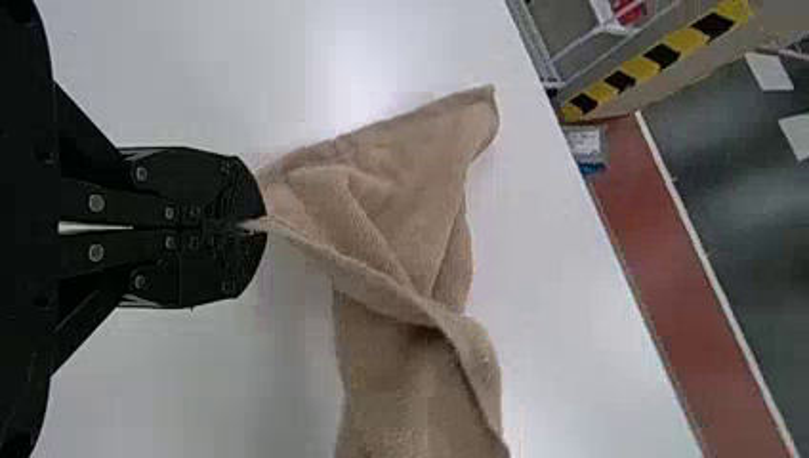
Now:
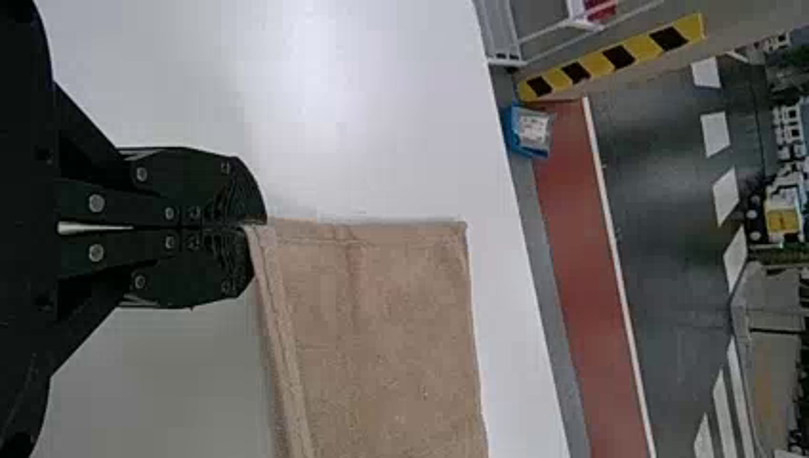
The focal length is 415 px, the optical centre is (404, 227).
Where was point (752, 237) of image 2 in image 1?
out of view
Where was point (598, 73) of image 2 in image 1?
[643, 76]
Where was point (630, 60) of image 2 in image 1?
[675, 55]
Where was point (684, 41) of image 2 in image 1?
[730, 23]
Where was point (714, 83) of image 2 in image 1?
[785, 84]
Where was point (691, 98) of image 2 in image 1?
[763, 106]
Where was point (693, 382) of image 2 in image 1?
out of view
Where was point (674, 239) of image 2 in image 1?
[781, 253]
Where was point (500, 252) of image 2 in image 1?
[547, 170]
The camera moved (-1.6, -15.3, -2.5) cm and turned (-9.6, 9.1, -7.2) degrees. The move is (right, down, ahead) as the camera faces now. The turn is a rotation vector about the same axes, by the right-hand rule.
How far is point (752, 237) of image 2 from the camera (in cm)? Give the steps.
Match in image 1: out of view, so can't triangulate
Depth by eye ≈ 717.8 cm
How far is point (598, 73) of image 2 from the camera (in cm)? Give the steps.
Match in image 1: (643, 76)
Lens distortion: small
Without the rotation = (643, 76) rotated by (9.6, -9.1, 7.2) degrees = (596, 36)
Parallax in y = 36 - 73 = -37 px
Pixels from centre = 36 - 227 = -191 px
Depth = (focal length · move down - pixels from centre · move ahead) / parallax = (415 · (-15.3) - (-191) · (-2.5)) / (-37) = (-6349.5 - 477.5) / (-37) = -6827 / (-37) = 184.5 cm
